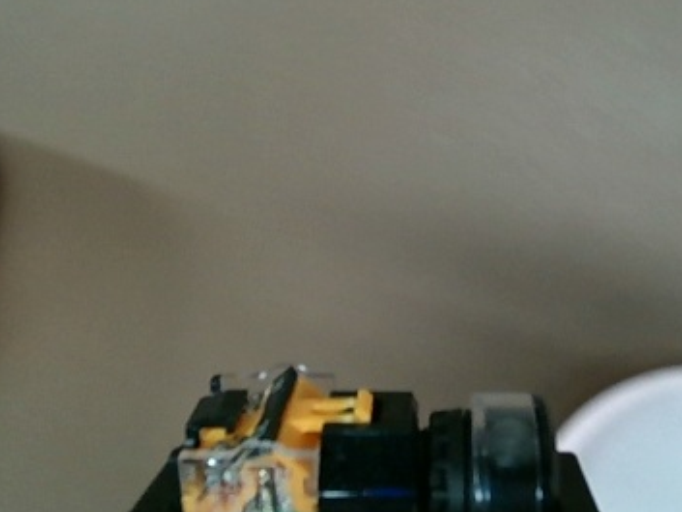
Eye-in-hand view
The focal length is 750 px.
[request] If you measured from the camera, would the point at (665, 462) or the point at (122, 22) be closer?
[reply] the point at (665, 462)
[request] depth from camera for the point at (80, 31)
In centimeters, please.
[reply] Depth: 48.8 cm.
[request] Is the point at (375, 238) nearer than 30 cm to the camera or not? Return a boolean.
[reply] false
[request] depth of the point at (323, 196)
In centimeters, please.
[reply] The depth is 43.6 cm.
[request] Find the real distance, not the image one, between the point at (665, 462) and the point at (80, 31). In centimeters, please.
[reply] 43.0 cm or so.
[request] Taking depth into account, what's the distance between the point at (8, 45) and the point at (323, 196)? In centimeters, please.
[reply] My estimate is 24.3 cm.
[request] What distance is the point at (8, 45) from the camera at? In centimeters, please.
[reply] That's 50.9 cm.
[request] Please compute the straight-line distance between the point at (354, 95) and the point at (375, 238). In centimeters, please.
[reply] Roughly 8.2 cm in a straight line.
